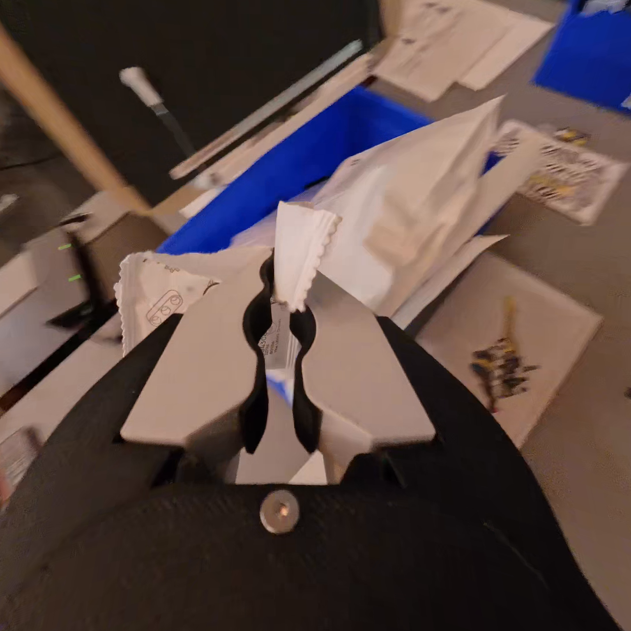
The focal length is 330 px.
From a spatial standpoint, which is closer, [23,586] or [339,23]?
[23,586]

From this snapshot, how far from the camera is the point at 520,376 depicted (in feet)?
1.154

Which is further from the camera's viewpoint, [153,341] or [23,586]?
[153,341]

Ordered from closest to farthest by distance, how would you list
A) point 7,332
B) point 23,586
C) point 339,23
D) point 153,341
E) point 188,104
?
1. point 23,586
2. point 153,341
3. point 188,104
4. point 339,23
5. point 7,332

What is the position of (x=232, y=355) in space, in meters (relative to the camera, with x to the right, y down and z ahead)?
(-0.021, 0.010, 0.082)

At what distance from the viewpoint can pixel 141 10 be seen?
193 mm

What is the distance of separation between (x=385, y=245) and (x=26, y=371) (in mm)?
424

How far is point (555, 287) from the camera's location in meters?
0.381

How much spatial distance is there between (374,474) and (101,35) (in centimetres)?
28.6

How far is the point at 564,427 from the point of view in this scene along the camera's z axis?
1.117 ft

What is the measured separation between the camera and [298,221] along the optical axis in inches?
3.94

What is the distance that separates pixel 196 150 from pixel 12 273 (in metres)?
0.349

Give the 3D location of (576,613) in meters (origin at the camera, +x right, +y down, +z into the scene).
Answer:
(0.034, 0.039, 0.051)

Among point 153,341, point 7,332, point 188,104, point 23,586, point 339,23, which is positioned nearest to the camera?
point 23,586

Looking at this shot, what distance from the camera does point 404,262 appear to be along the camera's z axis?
203 mm

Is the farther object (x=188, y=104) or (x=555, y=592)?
(x=188, y=104)

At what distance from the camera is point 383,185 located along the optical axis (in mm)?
224

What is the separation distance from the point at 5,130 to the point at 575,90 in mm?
2200

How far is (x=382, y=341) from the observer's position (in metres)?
0.090

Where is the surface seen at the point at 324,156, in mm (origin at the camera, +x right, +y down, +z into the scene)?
(9, -198, 394)

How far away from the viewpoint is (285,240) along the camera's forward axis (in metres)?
0.104

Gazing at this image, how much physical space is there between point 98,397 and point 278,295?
2.25 inches

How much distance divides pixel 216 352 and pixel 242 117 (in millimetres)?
257
